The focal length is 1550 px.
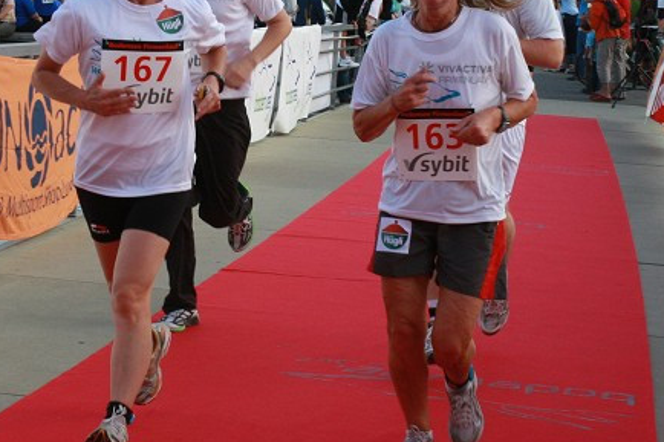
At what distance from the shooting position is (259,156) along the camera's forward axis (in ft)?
53.4

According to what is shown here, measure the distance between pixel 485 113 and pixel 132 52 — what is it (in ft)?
4.27

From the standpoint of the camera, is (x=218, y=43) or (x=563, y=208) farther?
(x=563, y=208)

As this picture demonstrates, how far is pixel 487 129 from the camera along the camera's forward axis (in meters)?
5.19

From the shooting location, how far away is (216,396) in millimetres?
6597

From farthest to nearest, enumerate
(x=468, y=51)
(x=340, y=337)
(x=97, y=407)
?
1. (x=340, y=337)
2. (x=97, y=407)
3. (x=468, y=51)

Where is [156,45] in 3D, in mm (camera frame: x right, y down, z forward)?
(-636, -640, 5613)

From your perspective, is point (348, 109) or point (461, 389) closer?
point (461, 389)

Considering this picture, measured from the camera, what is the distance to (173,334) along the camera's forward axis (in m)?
7.80

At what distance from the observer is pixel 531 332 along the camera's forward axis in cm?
832

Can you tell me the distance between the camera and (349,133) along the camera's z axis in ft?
64.2

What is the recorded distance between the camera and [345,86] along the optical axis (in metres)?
24.3

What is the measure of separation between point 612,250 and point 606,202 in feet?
9.16

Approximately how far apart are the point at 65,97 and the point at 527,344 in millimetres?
3281

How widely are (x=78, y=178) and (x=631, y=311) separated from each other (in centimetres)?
439

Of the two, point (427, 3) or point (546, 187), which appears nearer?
point (427, 3)

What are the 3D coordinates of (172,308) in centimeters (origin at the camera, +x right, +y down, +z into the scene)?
(-82, 45, 790)

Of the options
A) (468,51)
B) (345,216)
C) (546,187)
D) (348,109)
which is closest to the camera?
(468,51)

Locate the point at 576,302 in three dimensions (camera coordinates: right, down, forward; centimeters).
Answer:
(144, 48, 929)

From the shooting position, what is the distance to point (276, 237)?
36.4ft

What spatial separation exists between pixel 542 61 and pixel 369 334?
1935 millimetres

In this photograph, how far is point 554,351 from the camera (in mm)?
7918

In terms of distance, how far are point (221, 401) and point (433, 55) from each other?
6.43 ft
